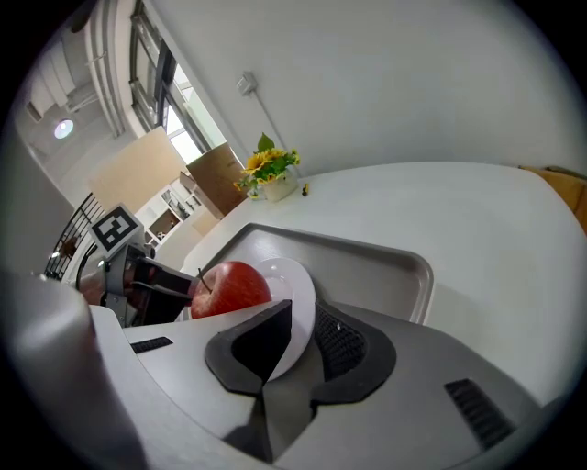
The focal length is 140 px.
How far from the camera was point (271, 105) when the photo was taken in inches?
18.06

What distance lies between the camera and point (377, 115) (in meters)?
0.320

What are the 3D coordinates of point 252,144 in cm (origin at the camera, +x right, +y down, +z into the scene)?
(-25.8, -49.4, 67.8)

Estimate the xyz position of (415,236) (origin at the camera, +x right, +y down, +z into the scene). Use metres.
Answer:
(0.151, 0.005, 0.146)

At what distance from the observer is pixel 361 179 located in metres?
0.318

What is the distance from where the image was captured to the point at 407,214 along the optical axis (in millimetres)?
177

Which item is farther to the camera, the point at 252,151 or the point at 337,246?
the point at 252,151

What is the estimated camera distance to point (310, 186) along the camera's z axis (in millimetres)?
435

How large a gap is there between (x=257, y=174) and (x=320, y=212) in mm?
238

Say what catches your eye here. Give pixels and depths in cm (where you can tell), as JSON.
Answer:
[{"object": "plate", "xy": [295, 287], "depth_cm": 15.3}, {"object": "apple", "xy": [234, 287]}]

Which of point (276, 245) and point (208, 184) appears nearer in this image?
point (276, 245)

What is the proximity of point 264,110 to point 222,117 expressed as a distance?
329 millimetres

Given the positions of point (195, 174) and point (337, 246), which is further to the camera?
point (195, 174)

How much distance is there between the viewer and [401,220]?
17.6cm

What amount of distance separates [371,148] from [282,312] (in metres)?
0.547

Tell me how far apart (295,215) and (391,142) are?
15.91 inches

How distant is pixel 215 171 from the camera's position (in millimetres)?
792

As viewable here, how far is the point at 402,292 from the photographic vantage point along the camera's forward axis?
0.102 m
